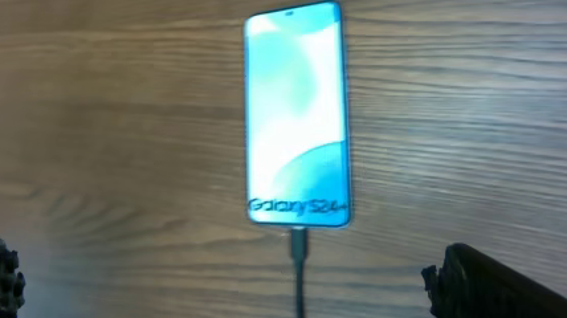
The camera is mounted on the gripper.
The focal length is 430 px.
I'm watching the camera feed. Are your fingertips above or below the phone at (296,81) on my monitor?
below

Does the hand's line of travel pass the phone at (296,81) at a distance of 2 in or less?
no

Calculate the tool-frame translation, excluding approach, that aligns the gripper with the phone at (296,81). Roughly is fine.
4 cm to the right, then 4 cm down

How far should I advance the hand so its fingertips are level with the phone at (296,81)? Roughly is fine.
approx. 22 cm

